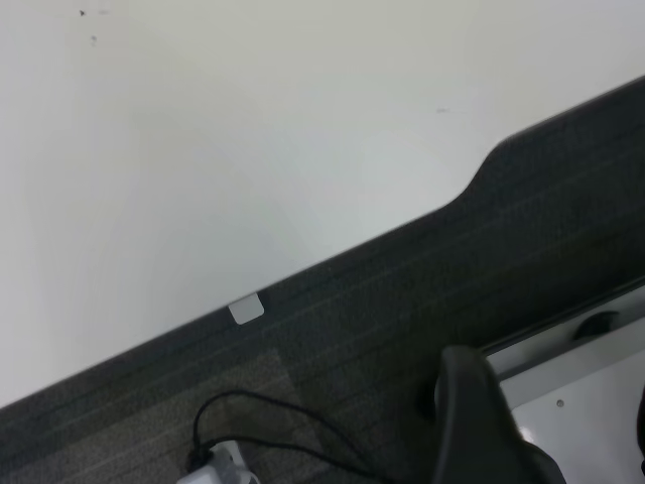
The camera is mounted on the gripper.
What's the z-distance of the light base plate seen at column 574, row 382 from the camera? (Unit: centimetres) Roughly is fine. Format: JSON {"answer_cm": 72}
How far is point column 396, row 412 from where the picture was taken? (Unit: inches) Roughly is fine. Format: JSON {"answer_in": 52}
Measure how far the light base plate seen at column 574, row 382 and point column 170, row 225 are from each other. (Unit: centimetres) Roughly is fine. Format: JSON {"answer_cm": 51}
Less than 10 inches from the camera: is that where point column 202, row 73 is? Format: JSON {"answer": false}
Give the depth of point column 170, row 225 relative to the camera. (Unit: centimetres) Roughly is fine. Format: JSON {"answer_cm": 44}
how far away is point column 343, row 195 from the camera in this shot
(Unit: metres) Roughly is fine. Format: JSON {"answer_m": 0.44}
